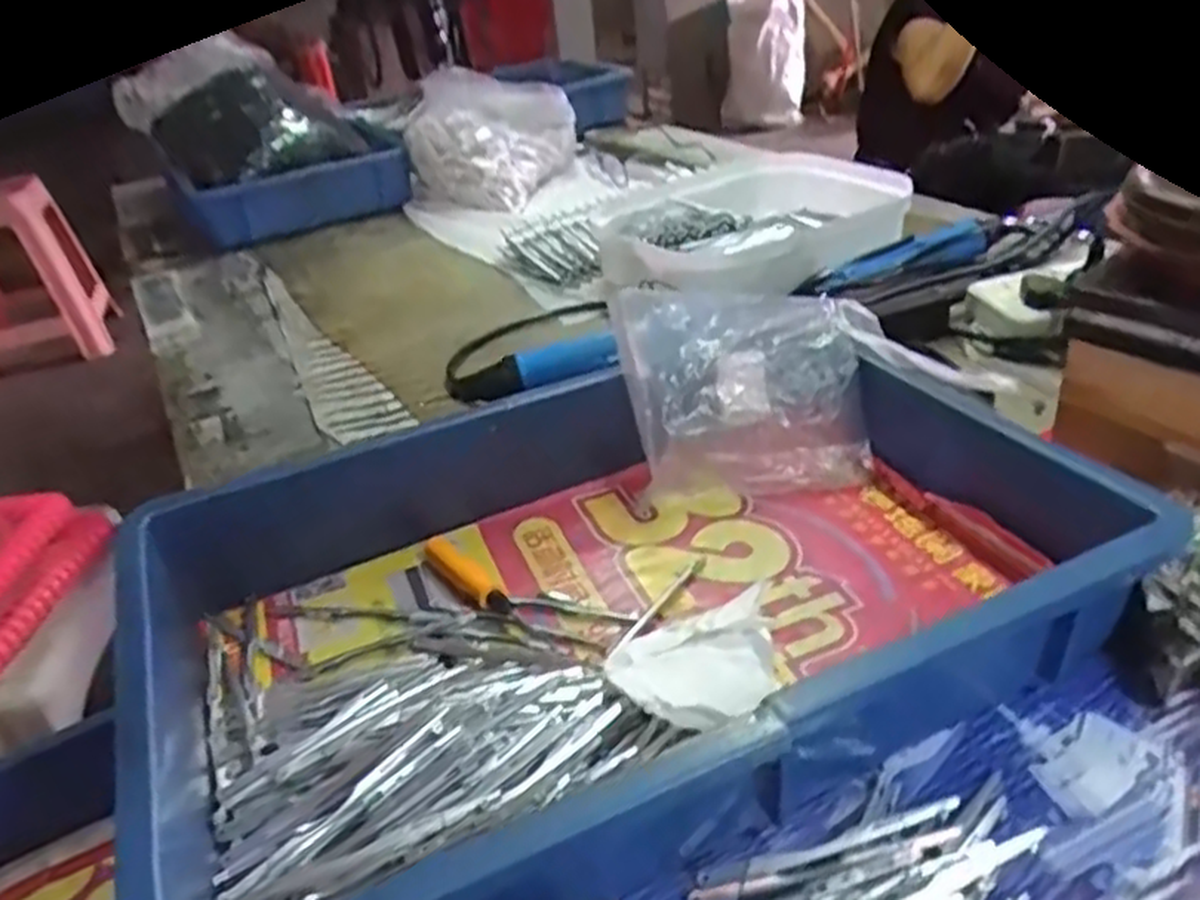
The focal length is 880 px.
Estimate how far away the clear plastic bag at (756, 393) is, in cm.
54.5
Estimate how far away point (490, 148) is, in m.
1.035
